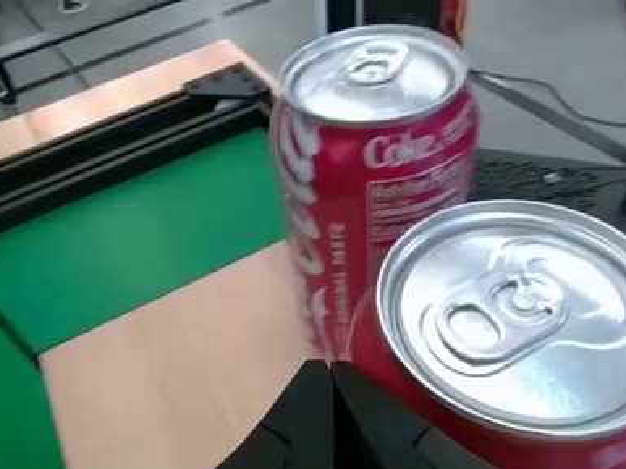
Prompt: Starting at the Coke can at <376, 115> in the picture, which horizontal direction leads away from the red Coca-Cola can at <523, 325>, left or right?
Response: left

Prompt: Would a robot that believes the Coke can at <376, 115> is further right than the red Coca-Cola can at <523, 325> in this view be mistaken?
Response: yes

